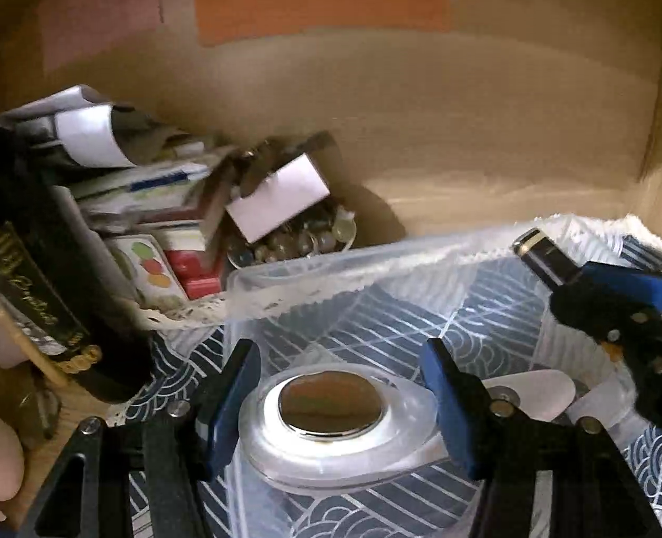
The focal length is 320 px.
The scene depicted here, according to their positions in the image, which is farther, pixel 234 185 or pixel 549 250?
pixel 234 185

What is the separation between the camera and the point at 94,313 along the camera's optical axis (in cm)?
17.3

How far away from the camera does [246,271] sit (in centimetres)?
18.0

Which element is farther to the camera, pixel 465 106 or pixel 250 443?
pixel 465 106

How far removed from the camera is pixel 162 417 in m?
0.07

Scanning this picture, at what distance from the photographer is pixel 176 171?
0.585ft

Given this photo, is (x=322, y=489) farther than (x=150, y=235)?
No

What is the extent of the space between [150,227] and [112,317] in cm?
7.5

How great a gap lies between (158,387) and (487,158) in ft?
1.16

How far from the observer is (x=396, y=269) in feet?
0.80

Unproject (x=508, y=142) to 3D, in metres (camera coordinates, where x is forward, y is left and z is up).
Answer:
(0.268, -0.176, 0.126)

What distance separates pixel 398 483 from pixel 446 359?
0.330 ft

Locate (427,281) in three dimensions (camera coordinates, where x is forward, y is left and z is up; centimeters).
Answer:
(25.8, -8.0, -1.1)

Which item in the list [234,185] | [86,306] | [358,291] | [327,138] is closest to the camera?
[86,306]

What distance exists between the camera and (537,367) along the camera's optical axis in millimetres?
189

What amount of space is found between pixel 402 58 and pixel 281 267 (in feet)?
0.64

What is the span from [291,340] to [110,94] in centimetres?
27.5

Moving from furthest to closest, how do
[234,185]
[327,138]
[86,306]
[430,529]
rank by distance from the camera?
[327,138], [234,185], [86,306], [430,529]

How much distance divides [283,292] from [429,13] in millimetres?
253

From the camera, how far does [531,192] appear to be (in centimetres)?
30.6

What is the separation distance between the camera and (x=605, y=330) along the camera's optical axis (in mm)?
88

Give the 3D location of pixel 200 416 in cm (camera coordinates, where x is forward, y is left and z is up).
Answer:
(7.3, 3.4, -3.8)

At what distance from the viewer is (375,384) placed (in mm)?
94
